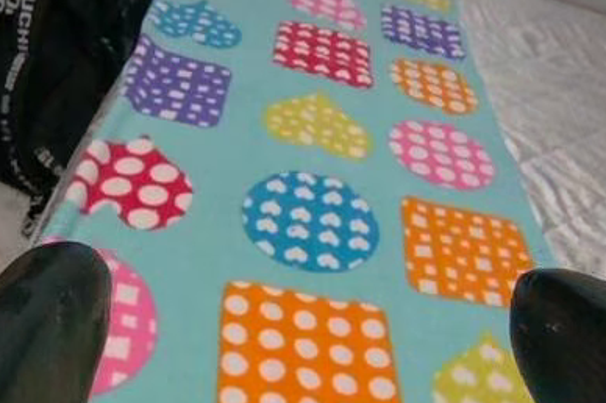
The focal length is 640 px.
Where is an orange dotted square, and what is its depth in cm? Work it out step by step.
Pixel: (306, 361)
Opposite edges: (220, 355), (397, 381)
Apparent span = √((397 - 220)² + (381 - 355)²) = 179 px
Physical span ≈ 13.4 cm
Distance from the camera = focal length · physical span / apparent span = 640 · 13.4 / 179 = 47.9 cm
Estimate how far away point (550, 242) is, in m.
0.668
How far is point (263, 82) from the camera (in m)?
0.755
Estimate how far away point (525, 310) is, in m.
0.098
